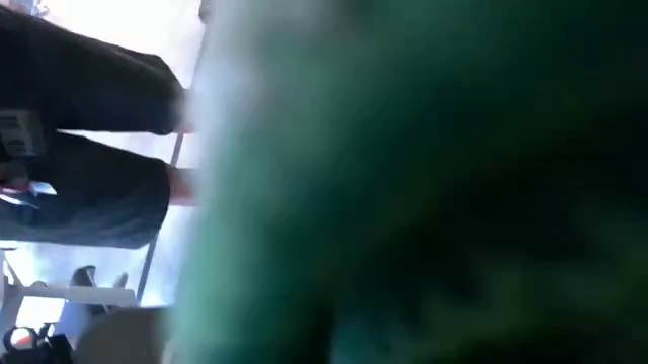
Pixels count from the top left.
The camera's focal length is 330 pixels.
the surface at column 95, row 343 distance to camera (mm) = 38
